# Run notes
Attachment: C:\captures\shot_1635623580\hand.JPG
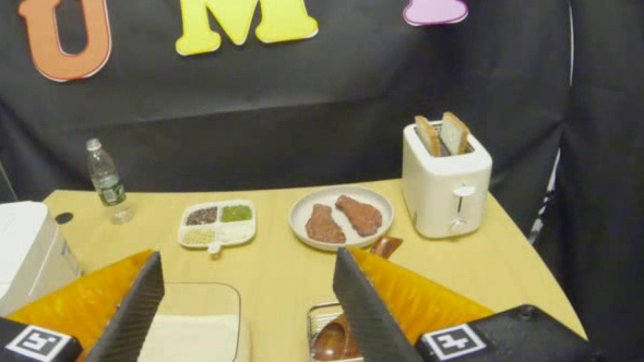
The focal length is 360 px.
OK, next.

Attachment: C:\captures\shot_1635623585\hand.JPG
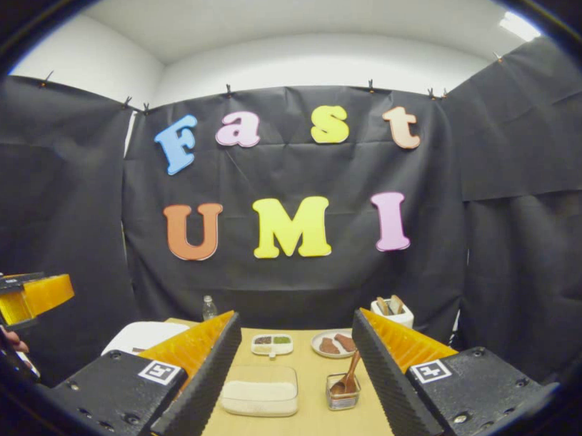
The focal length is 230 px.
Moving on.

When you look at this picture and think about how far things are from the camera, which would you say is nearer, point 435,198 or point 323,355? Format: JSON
{"answer": "point 323,355"}
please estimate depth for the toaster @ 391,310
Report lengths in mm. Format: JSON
{"answer_mm": 734}
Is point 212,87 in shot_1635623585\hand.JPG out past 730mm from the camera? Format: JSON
{"answer": true}
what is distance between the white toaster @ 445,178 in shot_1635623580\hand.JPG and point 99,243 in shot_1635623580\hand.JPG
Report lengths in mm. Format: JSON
{"answer_mm": 691}
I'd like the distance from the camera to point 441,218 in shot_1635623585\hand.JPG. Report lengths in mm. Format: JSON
{"answer_mm": 1010}
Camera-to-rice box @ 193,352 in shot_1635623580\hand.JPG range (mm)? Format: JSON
{"answer_mm": 401}
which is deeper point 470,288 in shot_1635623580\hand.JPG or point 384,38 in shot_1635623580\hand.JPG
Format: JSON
{"answer": "point 384,38 in shot_1635623580\\hand.JPG"}
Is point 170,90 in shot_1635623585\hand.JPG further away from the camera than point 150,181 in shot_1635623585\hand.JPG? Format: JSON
{"answer": true}
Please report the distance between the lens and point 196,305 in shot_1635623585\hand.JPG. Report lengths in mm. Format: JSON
{"answer_mm": 1019}
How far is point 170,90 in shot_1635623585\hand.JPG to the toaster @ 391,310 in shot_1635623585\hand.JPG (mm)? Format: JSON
{"answer_mm": 2266}
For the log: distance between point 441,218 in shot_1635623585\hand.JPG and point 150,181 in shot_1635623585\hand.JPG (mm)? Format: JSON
{"answer_mm": 1594}
